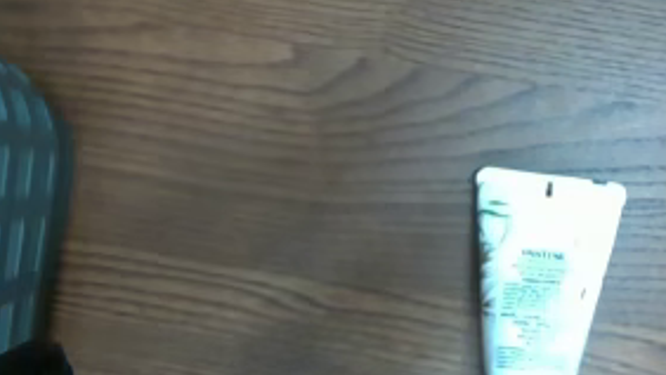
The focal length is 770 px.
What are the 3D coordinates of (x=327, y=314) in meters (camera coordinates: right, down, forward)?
(-0.001, 0.067, 0.421)

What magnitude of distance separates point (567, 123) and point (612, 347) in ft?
0.398

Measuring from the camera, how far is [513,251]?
1.247 ft

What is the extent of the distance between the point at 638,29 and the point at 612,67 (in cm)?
2.6

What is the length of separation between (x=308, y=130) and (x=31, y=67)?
156 mm

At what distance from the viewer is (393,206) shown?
0.415 meters

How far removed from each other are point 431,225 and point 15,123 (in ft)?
0.665

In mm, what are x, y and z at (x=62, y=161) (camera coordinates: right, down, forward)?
(-138, -15, 428)

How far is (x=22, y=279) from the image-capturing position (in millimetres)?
392

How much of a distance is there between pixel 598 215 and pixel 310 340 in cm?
16.5

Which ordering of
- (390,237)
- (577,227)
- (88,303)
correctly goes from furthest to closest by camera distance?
(88,303) > (390,237) > (577,227)

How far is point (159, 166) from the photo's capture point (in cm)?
43.6

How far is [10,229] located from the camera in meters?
0.369

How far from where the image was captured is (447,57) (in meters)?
0.409

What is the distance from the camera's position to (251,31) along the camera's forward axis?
428 millimetres

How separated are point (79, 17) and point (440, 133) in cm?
20.9

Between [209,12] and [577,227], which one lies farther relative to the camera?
[209,12]

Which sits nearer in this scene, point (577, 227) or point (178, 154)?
point (577, 227)

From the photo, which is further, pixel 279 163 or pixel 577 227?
pixel 279 163

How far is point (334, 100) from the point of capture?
42.0cm

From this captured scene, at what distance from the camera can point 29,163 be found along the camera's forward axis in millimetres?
379

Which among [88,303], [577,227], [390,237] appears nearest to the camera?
[577,227]

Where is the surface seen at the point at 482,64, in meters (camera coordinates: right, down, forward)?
(0.082, -0.066, 0.406)
